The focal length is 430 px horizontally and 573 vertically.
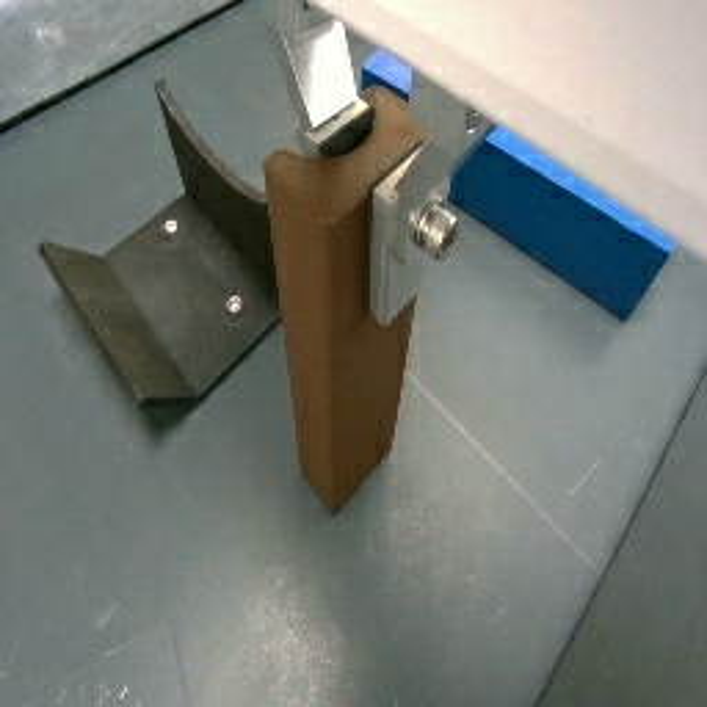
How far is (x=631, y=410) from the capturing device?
0.256m

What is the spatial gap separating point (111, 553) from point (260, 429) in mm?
90

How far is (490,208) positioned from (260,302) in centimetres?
17.1

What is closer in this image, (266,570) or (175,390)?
(266,570)

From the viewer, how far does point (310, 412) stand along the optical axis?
19.4cm

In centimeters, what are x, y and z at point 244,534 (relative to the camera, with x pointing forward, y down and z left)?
(22.7, 7.2, 5.3)

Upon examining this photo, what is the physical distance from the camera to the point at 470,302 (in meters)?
0.291

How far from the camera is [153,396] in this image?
227 millimetres

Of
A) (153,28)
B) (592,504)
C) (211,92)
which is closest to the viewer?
(592,504)

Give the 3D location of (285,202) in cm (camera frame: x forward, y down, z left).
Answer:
(13.2, -3.4, 1.8)

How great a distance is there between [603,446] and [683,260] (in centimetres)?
14.2

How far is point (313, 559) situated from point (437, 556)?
0.210 ft

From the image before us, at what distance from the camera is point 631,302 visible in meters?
0.273

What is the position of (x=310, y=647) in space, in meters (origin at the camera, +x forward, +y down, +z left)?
(0.204, 0.105, 0.017)

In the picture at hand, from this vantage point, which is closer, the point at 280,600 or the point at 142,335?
the point at 280,600

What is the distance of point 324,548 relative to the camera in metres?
0.224

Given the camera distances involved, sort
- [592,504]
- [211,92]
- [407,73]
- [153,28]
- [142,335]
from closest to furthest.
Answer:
[592,504] < [142,335] < [407,73] < [211,92] < [153,28]

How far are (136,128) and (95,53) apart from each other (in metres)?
0.083

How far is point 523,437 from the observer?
0.249 m

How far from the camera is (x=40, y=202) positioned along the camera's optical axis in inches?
13.13

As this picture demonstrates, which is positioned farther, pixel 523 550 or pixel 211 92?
pixel 211 92

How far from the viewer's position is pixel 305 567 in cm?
21.9
